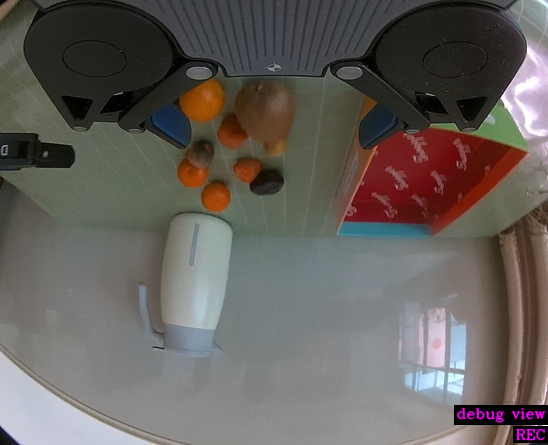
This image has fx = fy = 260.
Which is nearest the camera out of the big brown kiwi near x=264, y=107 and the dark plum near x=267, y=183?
the big brown kiwi
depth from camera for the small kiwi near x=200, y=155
roughly 27.3 centimetres
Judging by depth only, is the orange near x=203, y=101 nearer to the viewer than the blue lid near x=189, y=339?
yes
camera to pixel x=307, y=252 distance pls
roughly 56.7 centimetres
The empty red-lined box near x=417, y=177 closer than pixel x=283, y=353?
yes
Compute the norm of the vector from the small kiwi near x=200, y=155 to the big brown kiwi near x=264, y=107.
roughly 11.4 centimetres
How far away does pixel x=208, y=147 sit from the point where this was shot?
roughly 27.8 centimetres
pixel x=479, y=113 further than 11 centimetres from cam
no
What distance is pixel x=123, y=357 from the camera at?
roughly 46.7 centimetres
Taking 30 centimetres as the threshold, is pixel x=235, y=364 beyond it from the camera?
yes
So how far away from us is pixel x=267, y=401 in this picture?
roughly 43.3 centimetres
